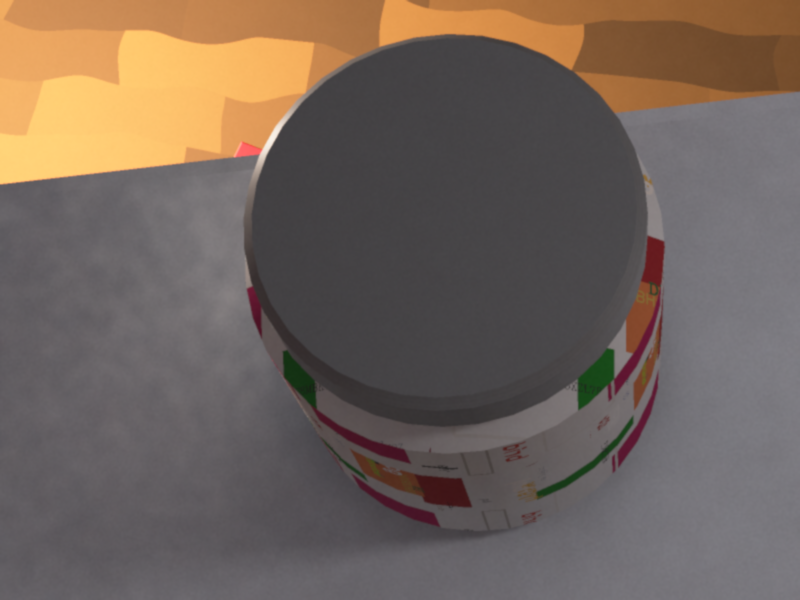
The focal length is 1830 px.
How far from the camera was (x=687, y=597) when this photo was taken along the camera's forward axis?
1.363 feet

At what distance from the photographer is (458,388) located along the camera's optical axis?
0.34m

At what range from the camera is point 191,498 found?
438mm

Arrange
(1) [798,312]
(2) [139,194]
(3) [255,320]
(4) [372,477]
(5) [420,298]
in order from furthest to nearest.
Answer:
(2) [139,194], (1) [798,312], (4) [372,477], (3) [255,320], (5) [420,298]

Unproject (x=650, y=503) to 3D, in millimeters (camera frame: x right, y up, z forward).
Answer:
(58, -47, 424)

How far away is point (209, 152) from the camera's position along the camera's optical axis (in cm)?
97.9

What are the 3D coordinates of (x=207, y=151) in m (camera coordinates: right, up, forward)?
(-0.103, 0.079, 0.979)

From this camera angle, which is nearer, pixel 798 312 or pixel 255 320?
pixel 255 320

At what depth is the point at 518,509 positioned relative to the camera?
0.41m

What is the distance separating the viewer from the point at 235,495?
43.7 cm

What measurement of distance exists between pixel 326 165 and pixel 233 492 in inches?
4.33

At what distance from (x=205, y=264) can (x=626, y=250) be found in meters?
0.15

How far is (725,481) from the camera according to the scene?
42.3 centimetres

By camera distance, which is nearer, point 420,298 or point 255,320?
point 420,298

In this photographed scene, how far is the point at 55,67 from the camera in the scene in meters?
1.01

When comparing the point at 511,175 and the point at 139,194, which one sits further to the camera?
the point at 139,194

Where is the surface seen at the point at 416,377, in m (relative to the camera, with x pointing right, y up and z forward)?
(0.003, -0.014, 0.341)

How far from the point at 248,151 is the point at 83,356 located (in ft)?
1.40

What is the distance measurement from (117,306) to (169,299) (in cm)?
1.3

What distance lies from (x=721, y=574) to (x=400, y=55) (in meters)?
0.14

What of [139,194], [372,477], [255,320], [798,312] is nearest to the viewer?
[255,320]

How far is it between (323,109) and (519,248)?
0.161 ft

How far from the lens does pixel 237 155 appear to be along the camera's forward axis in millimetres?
871
